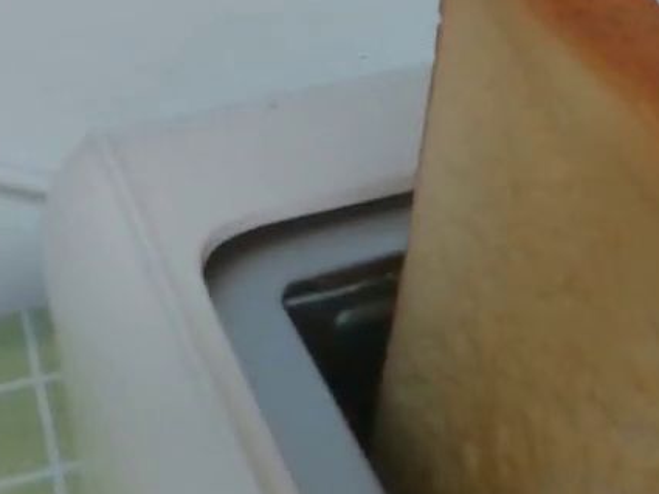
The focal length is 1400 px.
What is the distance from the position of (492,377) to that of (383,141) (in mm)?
54

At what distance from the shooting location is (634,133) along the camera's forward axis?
16.1cm

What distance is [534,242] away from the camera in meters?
0.181

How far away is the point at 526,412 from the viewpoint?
0.186 metres

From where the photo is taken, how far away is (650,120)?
16.0cm

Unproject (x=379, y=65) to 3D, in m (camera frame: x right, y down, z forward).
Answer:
(0.016, -0.056, 0.437)

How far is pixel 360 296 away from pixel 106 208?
4.3 cm

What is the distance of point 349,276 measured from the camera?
0.209 m

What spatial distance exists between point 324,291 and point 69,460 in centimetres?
21.2

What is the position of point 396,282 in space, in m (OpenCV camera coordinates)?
(0.010, 0.005, 0.214)

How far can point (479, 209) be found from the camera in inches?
7.66

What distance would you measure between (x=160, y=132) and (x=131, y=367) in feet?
0.184

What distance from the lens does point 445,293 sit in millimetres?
206

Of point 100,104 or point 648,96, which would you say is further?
point 100,104

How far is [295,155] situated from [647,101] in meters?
0.081

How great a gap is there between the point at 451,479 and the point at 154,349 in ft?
0.157

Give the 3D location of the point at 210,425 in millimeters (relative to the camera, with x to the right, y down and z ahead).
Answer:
(-15, 23, 181)

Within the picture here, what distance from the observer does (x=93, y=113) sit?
0.420m

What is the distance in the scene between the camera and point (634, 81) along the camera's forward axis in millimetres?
165
